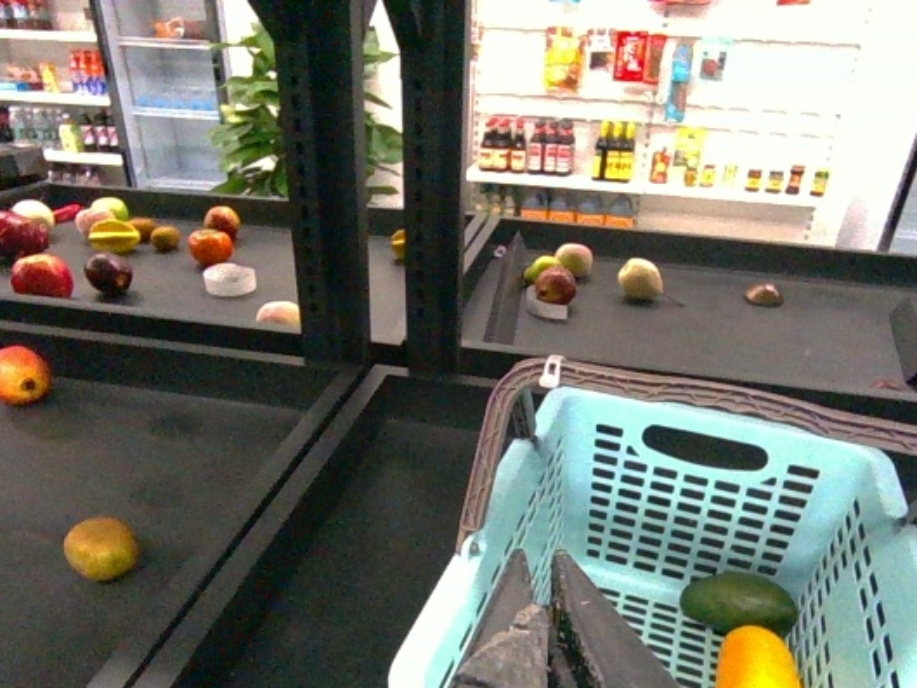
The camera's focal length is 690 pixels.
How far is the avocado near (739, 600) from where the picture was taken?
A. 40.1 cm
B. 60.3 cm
B
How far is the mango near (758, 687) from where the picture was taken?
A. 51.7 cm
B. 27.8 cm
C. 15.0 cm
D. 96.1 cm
A
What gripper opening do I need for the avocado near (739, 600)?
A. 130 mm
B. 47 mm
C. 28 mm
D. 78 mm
B
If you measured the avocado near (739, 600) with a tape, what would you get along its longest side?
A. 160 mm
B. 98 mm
B
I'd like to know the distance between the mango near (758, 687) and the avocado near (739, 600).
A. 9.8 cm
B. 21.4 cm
A
